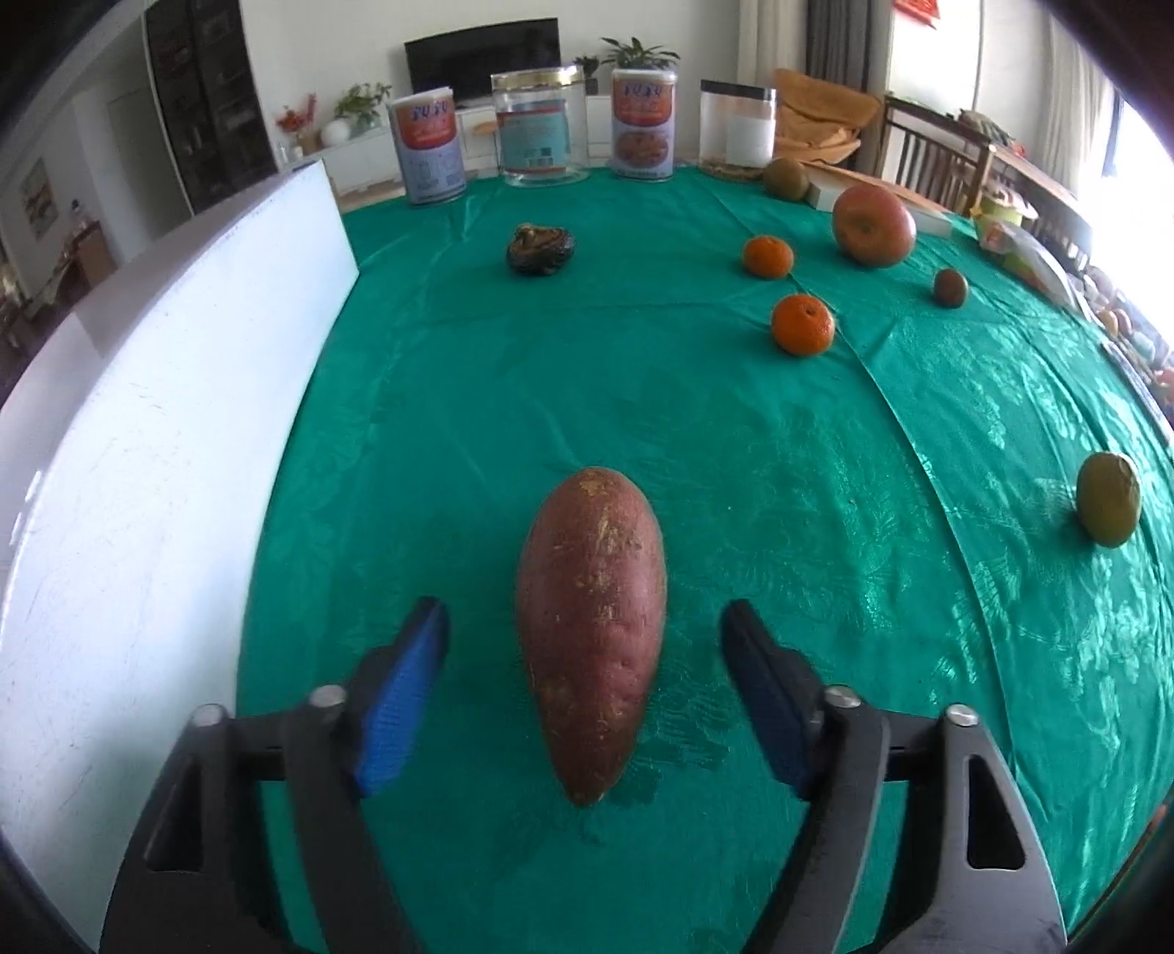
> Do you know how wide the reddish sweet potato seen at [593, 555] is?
roughly 3 cm
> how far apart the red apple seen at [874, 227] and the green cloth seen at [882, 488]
roughly 22 cm
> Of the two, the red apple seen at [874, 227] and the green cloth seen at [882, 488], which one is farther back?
the red apple
